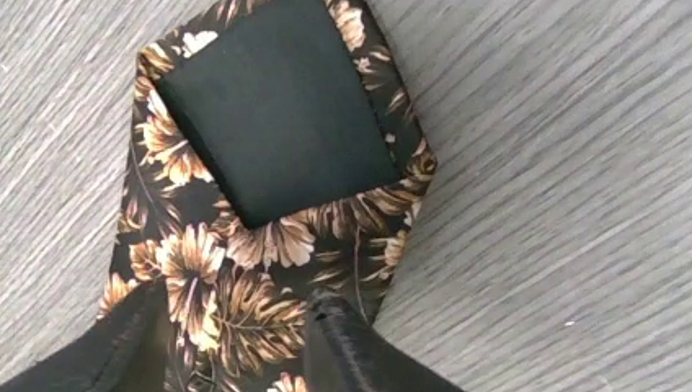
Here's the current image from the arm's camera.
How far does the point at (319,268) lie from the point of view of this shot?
It's roughly 16.2 centimeters from the lens.
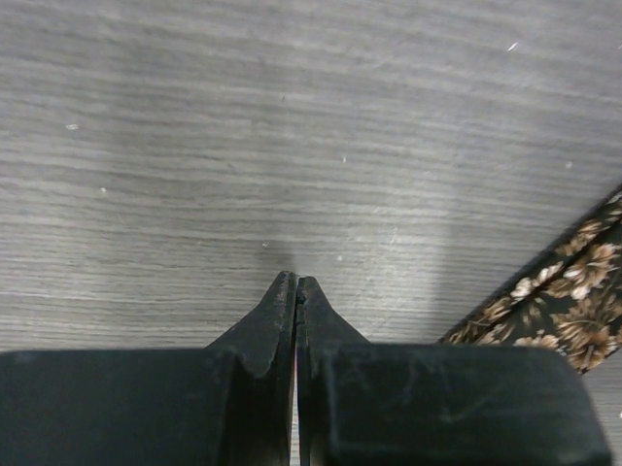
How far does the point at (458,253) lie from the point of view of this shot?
It's roughly 17.1 centimeters from the lens.
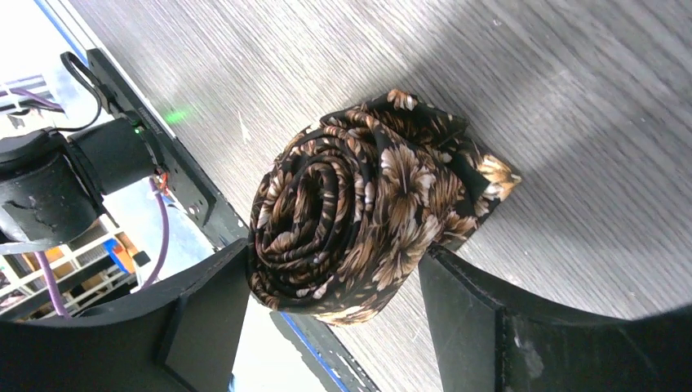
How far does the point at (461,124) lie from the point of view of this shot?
It's roughly 12.7 centimeters from the lens.
